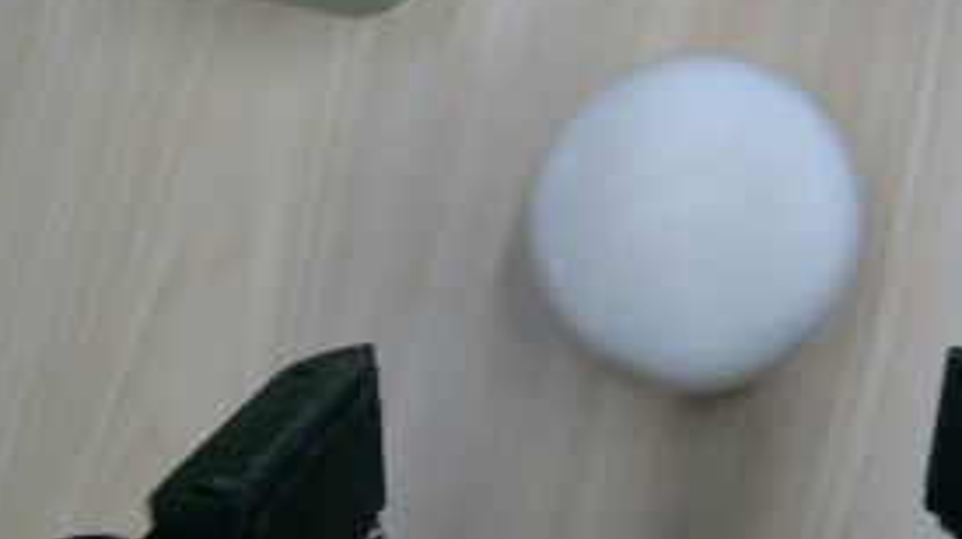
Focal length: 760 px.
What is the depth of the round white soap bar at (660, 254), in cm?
14.4
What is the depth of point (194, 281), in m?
0.198
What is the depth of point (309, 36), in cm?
19.7
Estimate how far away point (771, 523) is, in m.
0.172
